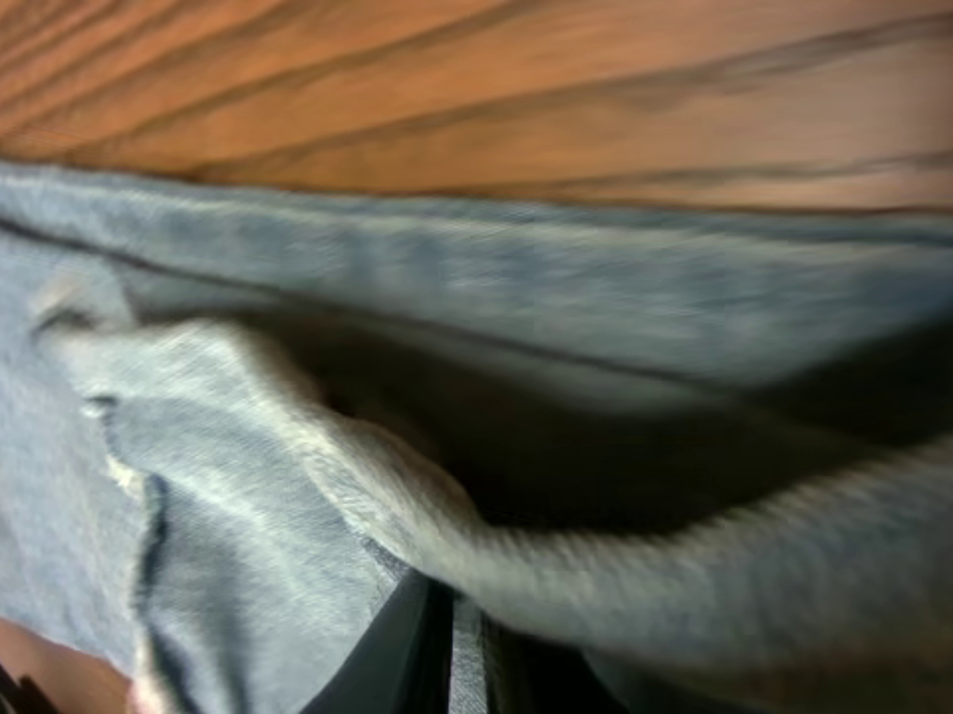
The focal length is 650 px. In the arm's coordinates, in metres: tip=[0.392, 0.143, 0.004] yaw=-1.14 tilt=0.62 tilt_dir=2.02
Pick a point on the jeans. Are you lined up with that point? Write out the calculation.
Jeans: at (491, 556)
Going straight down, the gripper lands at: (503, 549)
Offset right in the picture ≈ 0.006 m
Offset up in the picture ≈ 0.010 m
Picture right, in the arm's axes = (cos(yaw), sin(yaw)) = (cos(-1.14), sin(-1.14)) = (0.418, -0.909)
Picture up, in the arm's axes = (-sin(yaw), cos(yaw)) = (0.909, 0.418)
Move = offset right * picture right + offset up * picture up = 0.006 * (0.418, -0.909) + 0.010 * (0.909, 0.418) = (0.012, -0.001) m
New position = tip + move = (0.392, 0.143) + (0.012, -0.001) = (0.404, 0.142) m
Distance to move = sqrt(0.012^2 + (-0.001)^2) = 0.012 m
Lined up (within 0.02 m)? 0.012 < 0.02, so yes
